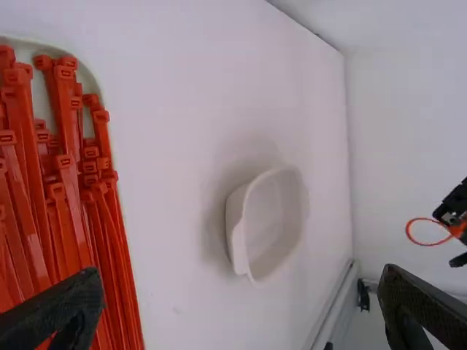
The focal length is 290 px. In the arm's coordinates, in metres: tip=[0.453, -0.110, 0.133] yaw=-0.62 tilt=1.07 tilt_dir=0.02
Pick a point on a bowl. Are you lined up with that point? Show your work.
Bowl: pixel (264, 222)
Going straight down, the gripper lands at: (50, 246)
Error right in the picture ≈ 0.311 m
Error up in the picture ≈ -0.002 m
Picture right, in the arm's axes = (cos(yaw), sin(yaw)) = (cos(-0.62), sin(-0.62)) = (0.814, -0.581)
Picture up, in the arm's axes = (-sin(yaw), cos(yaw)) = (0.581, 0.814)
Move = error right × picture right + error up × picture up = 0.311 × (0.814, -0.581) + (-0.002) × (0.581, 0.814) = (0.252, -0.182) m
Target = tip + move = (0.453, -0.110) + (0.252, -0.182) = (0.705, -0.292) m
Length of the move = √(0.252² + (-0.182)²) = 0.311 m
Lined up (within 0.02 m)? 0.311 ≥ 0.02, so no
